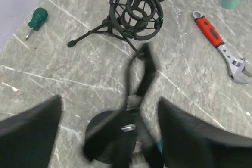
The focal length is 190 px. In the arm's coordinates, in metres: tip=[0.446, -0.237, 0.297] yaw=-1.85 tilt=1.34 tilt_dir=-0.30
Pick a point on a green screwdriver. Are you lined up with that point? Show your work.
Green screwdriver: pixel (37, 18)
Spot straight below the gripper: (104, 141)
Offset right in the image: about -0.182 m
Offset up in the image: about 0.291 m
Image right, in the arm's axes = (cos(yaw), sin(yaw)) = (cos(-1.85), sin(-1.85)) = (-0.276, -0.961)
Image up, in the arm's axes = (-sin(yaw), cos(yaw)) = (0.961, -0.276)
Move = offset right * image right + offset up * image up = -0.182 * (-0.276, -0.961) + 0.291 * (0.961, -0.276) = (0.330, 0.095) m
Goal = tip + move = (0.446, -0.237) + (0.330, 0.095) = (0.776, -0.142) m
Length of the move = sqrt(0.330^2 + 0.095^2) = 0.343 m
Lined up (within 0.02 m)? 0.343 >= 0.02, so no
